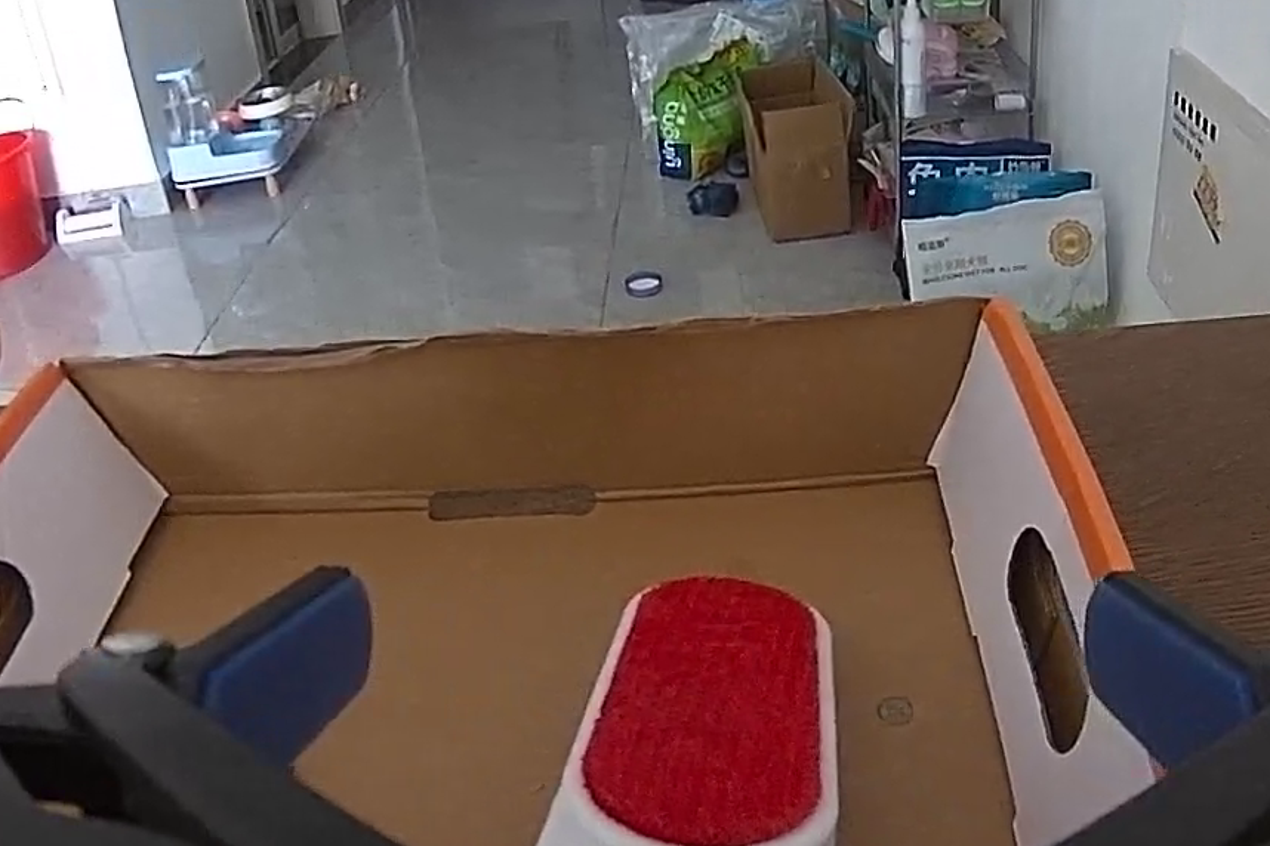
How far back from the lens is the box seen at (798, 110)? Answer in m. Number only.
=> 2.05
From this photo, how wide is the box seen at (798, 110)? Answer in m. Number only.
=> 0.20
